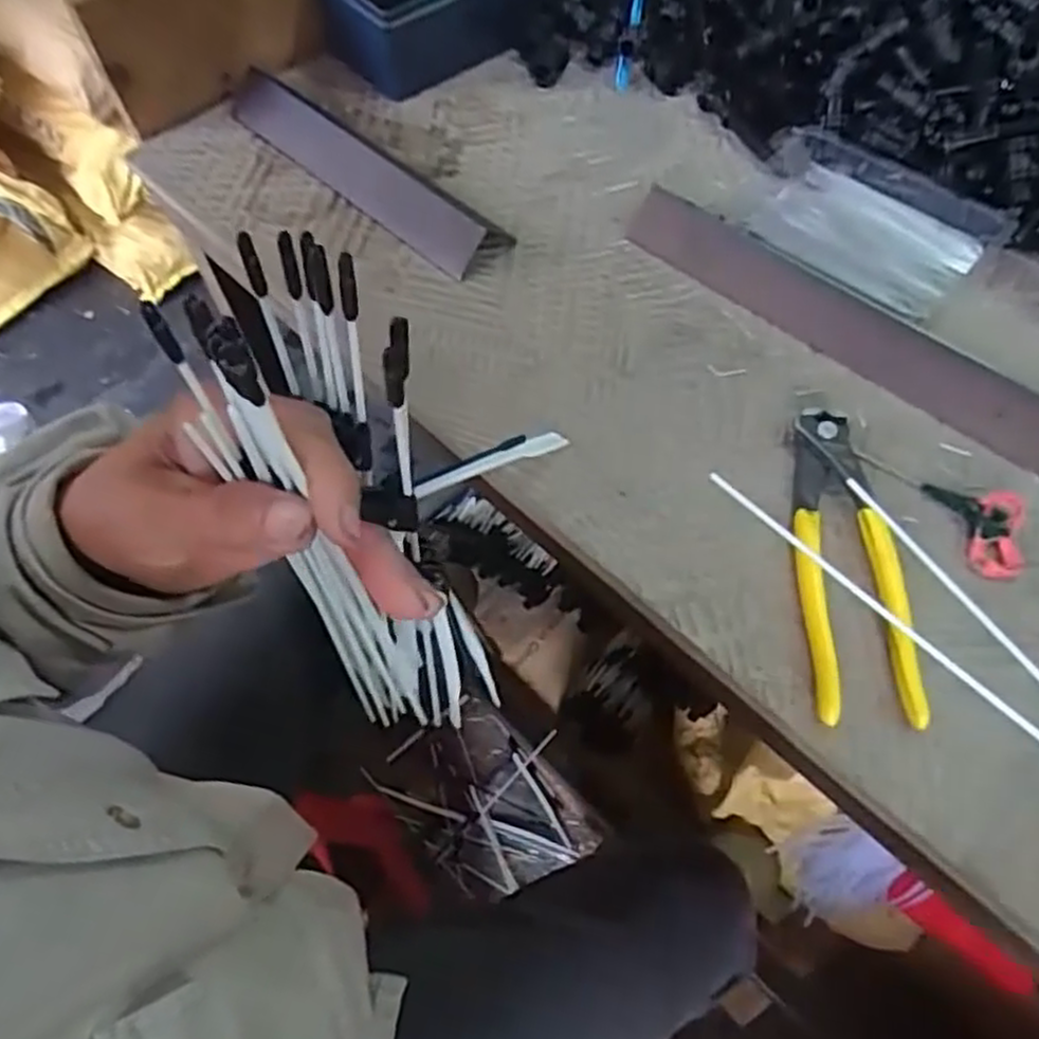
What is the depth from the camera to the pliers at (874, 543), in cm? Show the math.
Edge pixels: (848, 425), (903, 716)
Real size across the line of sight ≈ 14.3 cm
Size in pixels = √((903 - 848)² + (716 - 425)²) = 296 px
Focal length ≈ 790 px
Depth = focal length × real size / size in pixels = 790 × 14.3 / 296 = 38.2 cm
